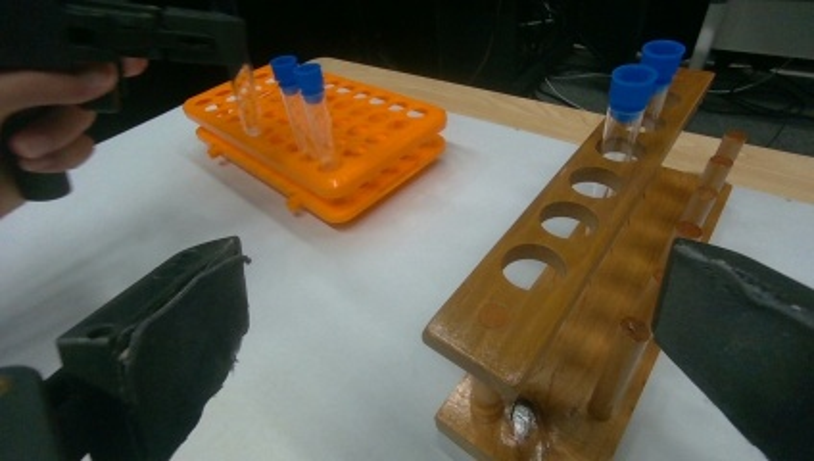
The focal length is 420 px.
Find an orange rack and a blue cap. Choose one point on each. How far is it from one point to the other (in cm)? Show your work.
Orange rack: pixel (388, 125), depth ≈ 32.4 cm
Blue cap: pixel (663, 52), depth ≈ 18.5 cm
Gap in the image plane ≈ 12.8 cm
Depth gap = 32.4 - 18.5 = 13.9 cm
Straight-line distance = √(gap in the image plane² + depth gap²) = √(12.8² + 13.9²) = 18.9 cm
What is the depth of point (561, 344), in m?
0.20
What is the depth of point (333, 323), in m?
0.25
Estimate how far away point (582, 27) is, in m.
1.85
